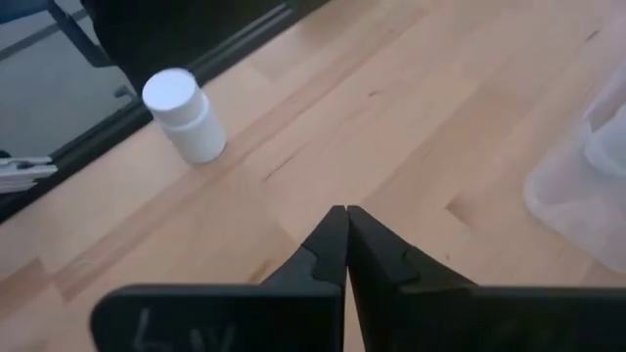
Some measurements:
Can you tell if the spot at (611, 213) is more than 0.4 m away from the camera? (yes/no)
no
Please compute the straight-line distance between the spot at (488, 76) and the spot at (499, 174). A rough figure will do.
Looks like 0.10 m.
From the camera, how far is the spot at (488, 76)? A rough figure will do.
0.29 m or so.
What's the camera's distance to the spot at (214, 191)? A rough figure will do.
Estimated at 0.25 m.
For this image, determine the depth of the spot at (456, 197). A rough figure will do.
About 0.24 m.
Range to the spot at (499, 174)? A rough figure will do.
Approximately 0.25 m.
How far does the camera sit from the spot at (311, 200)? A rough figure will do.
Roughly 0.24 m from the viewpoint.
